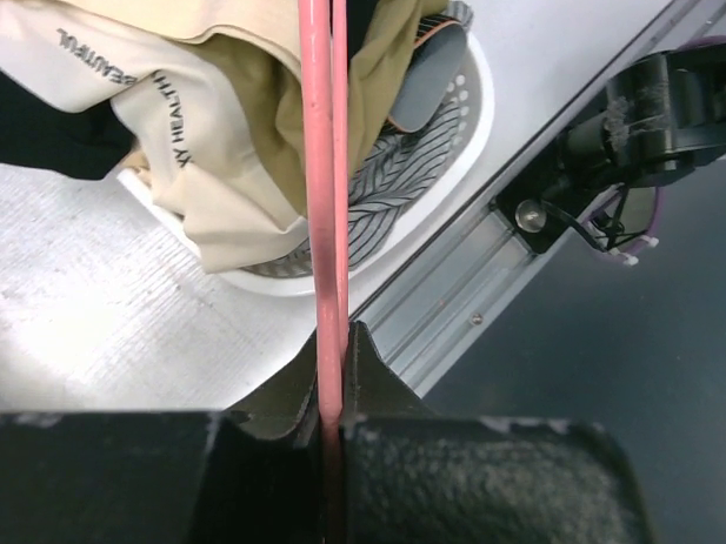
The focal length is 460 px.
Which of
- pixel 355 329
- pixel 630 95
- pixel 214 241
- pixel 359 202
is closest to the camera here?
pixel 355 329

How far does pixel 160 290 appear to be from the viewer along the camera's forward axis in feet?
1.129

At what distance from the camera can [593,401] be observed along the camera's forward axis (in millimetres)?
425

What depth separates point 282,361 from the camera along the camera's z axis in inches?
14.25

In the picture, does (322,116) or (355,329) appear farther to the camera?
(355,329)

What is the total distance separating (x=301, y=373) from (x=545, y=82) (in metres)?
0.436

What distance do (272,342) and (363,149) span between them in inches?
6.90

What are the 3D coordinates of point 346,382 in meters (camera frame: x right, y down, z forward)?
(-0.003, 0.022, 0.093)

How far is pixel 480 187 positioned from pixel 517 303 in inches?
4.29

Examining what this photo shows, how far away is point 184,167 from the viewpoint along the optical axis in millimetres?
248

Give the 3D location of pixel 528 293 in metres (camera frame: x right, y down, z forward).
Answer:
(0.150, 0.019, 0.417)

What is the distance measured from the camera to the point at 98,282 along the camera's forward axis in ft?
1.097

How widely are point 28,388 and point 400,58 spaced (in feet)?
1.089

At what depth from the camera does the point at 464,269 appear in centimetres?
40.3

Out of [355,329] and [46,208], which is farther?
[46,208]

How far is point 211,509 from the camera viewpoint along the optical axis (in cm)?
3.3

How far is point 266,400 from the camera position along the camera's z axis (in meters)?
0.083

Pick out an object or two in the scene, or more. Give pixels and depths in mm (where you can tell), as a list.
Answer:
- pink hanger (324,165)
- olive-green underwear (273,116): 253 mm
- white basket (478,95): 321 mm
- black-and-white underwear (392,189): 315 mm
